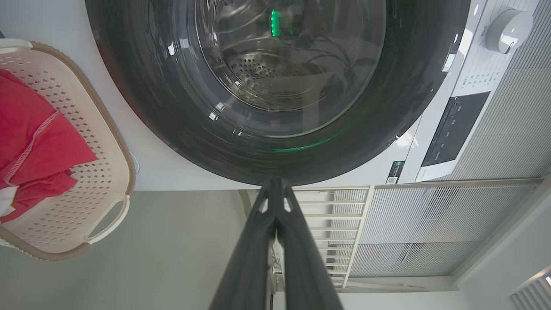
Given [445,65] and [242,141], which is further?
[242,141]

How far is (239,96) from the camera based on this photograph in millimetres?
396

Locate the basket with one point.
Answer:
(108,142)

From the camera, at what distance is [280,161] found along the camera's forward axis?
1.312 ft

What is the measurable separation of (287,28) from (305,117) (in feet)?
0.50

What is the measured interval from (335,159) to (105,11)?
0.41 m

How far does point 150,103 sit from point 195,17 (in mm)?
153

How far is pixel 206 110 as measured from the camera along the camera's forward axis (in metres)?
0.38

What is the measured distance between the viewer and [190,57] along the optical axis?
0.35m

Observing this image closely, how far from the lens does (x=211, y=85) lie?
0.38 m

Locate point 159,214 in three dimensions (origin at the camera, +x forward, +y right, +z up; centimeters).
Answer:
(75.0, -41.7, -22.8)

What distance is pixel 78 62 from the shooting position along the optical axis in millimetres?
336

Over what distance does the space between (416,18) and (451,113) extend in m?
0.21

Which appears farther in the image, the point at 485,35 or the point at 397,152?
the point at 397,152

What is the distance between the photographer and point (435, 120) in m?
0.38

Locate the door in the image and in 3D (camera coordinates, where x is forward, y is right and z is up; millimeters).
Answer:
(279, 86), at (382, 7, 117)

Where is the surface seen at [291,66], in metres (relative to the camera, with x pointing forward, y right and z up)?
(0.359, 0.027, 0.145)

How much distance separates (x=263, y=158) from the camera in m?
0.40

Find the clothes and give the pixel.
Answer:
(34,142)
